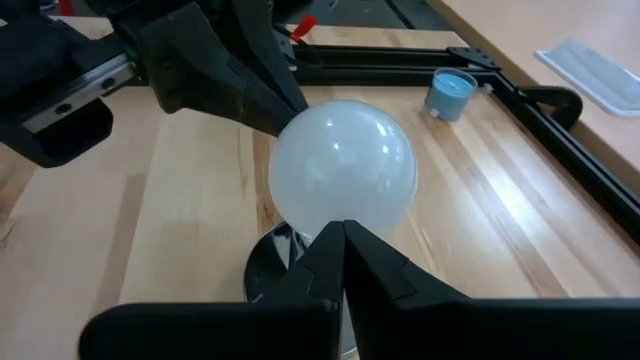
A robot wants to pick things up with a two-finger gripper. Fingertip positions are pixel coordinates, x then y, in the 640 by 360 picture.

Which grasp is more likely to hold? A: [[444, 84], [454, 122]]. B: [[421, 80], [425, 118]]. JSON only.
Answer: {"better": "A", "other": "slips"}

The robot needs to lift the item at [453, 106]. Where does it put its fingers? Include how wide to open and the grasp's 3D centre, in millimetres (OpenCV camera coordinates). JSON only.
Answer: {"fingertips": [[418, 91], [474, 111]], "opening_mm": 71, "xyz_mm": [157, -93, 399]}

